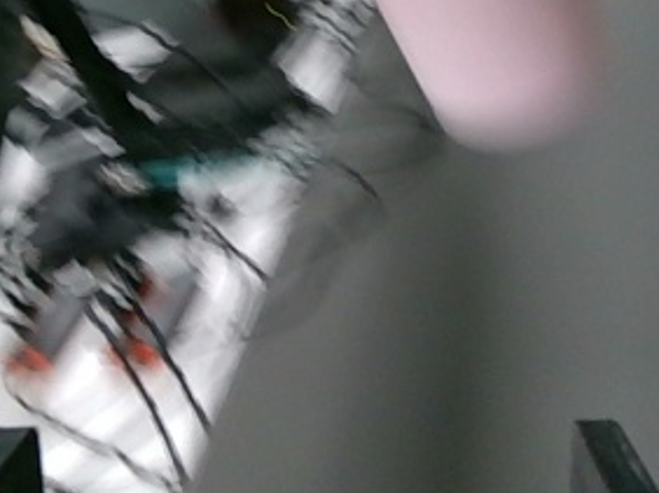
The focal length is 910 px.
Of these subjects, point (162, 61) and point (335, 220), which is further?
point (162, 61)

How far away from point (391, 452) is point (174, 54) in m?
0.680

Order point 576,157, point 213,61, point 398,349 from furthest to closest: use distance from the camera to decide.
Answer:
point 213,61
point 576,157
point 398,349

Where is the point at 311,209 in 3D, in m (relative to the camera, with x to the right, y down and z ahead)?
(-0.016, -0.036, 0.837)

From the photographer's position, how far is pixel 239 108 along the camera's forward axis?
0.959 metres

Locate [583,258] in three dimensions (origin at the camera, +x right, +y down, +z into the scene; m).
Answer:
(0.184, 0.008, 0.657)

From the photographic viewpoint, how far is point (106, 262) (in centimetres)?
84.0

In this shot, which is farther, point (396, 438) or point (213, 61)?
point (213, 61)

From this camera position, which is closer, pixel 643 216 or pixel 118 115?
pixel 643 216

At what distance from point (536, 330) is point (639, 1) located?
0.462m

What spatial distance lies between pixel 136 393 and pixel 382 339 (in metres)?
0.205

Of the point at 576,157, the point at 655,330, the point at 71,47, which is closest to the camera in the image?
the point at 655,330

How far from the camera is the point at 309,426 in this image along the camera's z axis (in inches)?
24.93

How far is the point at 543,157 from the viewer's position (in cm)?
76.6

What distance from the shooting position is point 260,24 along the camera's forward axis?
111.8 centimetres

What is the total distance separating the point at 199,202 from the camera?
0.876 m

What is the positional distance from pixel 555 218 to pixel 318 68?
43.4cm

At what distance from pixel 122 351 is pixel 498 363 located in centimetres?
31.1

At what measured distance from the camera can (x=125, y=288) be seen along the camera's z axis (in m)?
0.786

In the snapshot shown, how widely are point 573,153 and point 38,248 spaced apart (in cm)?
51.0

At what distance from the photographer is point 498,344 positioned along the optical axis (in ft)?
2.054

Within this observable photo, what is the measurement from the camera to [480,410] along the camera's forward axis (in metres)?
0.589

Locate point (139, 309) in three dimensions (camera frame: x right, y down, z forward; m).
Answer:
(-0.155, 0.050, 0.760)
